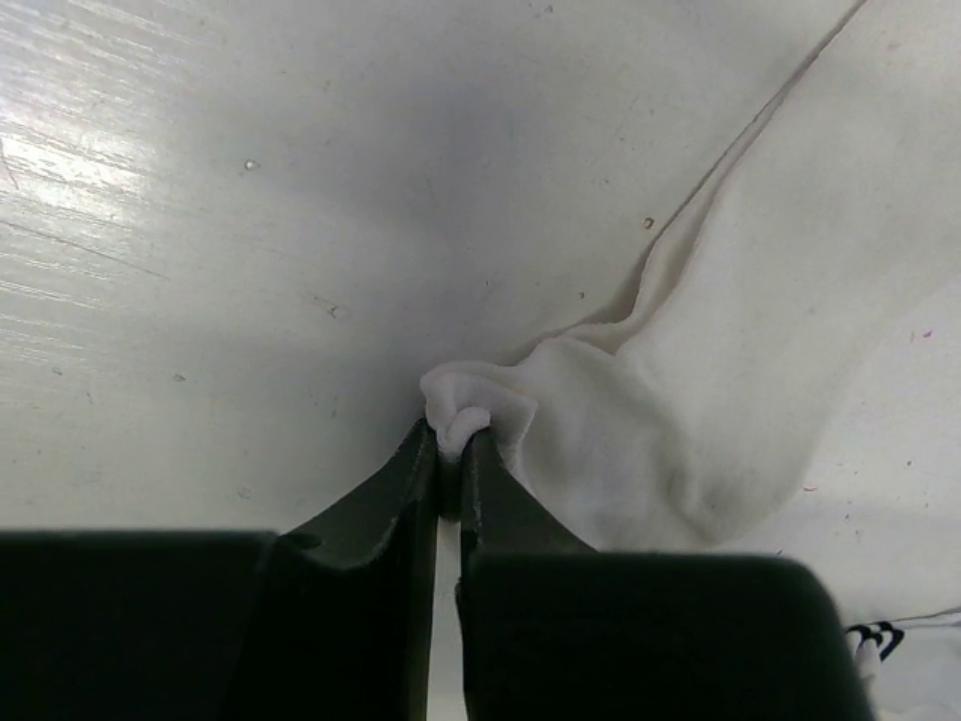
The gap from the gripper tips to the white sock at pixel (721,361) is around 78 millimetres.
